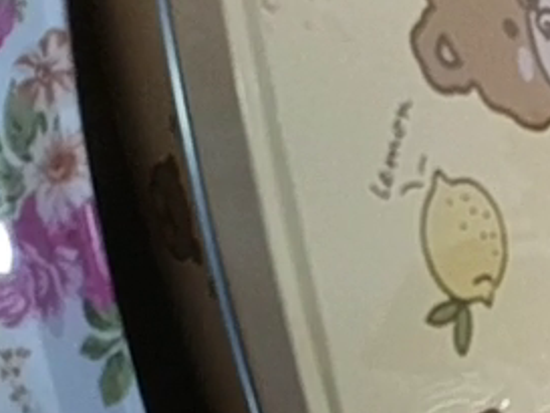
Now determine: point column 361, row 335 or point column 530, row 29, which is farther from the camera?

Point column 530, row 29

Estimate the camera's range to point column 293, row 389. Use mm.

90 millimetres

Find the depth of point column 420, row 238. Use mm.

97 millimetres

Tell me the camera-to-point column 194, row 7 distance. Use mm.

88 millimetres

